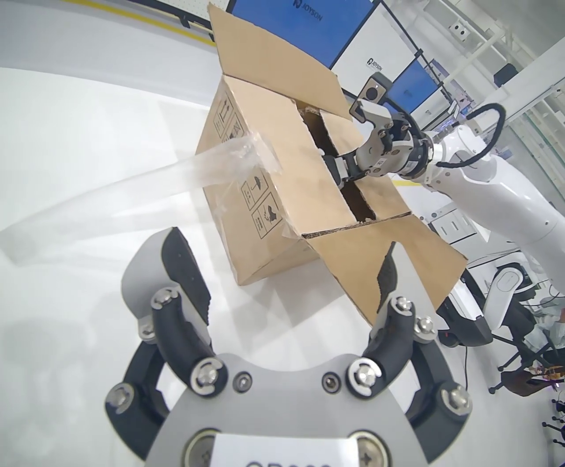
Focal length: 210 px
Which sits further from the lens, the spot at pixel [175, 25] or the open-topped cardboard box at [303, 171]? The spot at pixel [175, 25].
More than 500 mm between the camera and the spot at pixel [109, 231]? No.
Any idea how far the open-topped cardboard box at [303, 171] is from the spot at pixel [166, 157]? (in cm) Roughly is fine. 25 cm.
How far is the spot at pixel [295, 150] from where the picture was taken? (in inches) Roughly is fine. 11 in.
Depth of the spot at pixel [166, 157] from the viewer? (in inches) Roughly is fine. 14 in.
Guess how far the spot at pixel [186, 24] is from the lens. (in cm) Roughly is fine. 173 cm.
